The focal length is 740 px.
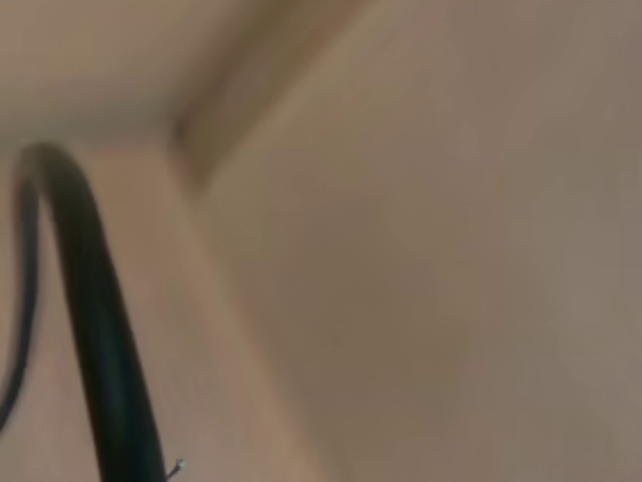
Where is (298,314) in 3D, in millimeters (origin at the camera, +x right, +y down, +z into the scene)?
(-17, 49, 499)

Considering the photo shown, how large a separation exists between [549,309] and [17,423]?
0.282 meters

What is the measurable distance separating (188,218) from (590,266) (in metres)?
0.272

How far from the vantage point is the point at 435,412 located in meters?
0.433

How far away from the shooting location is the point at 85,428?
16.14 inches

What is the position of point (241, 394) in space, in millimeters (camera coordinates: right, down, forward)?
(-53, 100, 481)

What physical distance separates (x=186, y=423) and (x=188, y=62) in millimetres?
253

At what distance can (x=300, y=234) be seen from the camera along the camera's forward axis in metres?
0.485

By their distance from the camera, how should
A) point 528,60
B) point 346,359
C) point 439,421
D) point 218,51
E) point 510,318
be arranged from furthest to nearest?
point 218,51, point 346,359, point 439,421, point 510,318, point 528,60

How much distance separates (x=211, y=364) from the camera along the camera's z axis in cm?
47.9

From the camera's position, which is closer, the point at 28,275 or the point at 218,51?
the point at 28,275

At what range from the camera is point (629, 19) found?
1.086 ft

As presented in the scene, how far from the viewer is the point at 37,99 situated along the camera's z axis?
1.566 ft

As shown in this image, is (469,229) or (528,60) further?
(469,229)

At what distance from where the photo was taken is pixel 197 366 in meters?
0.472

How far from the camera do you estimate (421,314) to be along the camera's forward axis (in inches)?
16.85

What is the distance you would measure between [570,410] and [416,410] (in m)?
0.092

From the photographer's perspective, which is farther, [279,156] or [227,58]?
[227,58]

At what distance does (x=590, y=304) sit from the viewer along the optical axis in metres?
0.361

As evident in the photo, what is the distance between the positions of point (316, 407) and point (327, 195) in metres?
0.144

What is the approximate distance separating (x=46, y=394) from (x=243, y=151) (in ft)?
0.689

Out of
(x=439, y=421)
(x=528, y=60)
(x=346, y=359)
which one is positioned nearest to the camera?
(x=528, y=60)

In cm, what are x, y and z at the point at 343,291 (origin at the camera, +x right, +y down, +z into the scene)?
(1.2, 3.1, 46.7)
